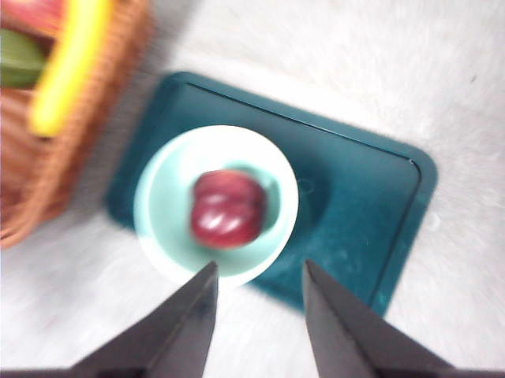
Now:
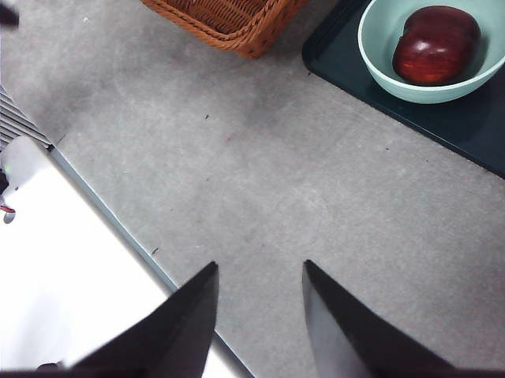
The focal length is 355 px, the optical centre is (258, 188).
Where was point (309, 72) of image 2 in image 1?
[122, 226]
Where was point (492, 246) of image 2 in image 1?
out of view
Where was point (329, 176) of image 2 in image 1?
hidden
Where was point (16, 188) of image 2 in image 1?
out of view
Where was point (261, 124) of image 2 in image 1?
[79, 301]
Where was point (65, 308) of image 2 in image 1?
out of view
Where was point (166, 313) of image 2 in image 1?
on the gripper
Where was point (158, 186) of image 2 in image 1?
out of view
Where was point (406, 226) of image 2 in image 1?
out of view
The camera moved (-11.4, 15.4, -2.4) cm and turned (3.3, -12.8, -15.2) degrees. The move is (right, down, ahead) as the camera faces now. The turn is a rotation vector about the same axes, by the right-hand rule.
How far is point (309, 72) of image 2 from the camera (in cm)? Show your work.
In image 1: (122, 226)
Lens distortion: small
Without the rotation = (122, 226) rotated by (-3.3, 12.8, 15.2) degrees = (198, 219)
Parallax in y = 219 - 72 = 147 px
Pixels from centre = 219 - 188 = 31 px
Depth = (focal length · move down - pixels from centre · move ahead) / parallax = (355 · 15.4 - 31 · (-2.4)) / 147 = (5467 - (-74.4)) / 147 = 5541.4 / 147 = 37.7 cm
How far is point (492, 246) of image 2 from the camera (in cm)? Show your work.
In image 1: out of view, so can't triangulate
Estimated depth ≈ 27.2 cm
